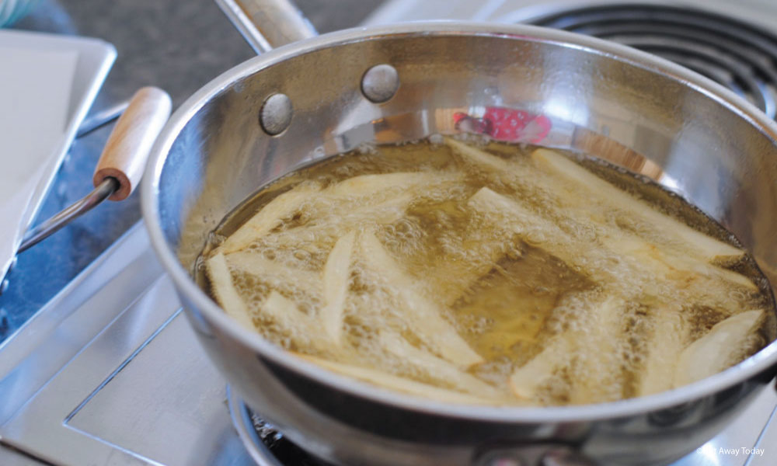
the raw potato stick at x=635, y=206 distance from viewpoint (cm): 39.4
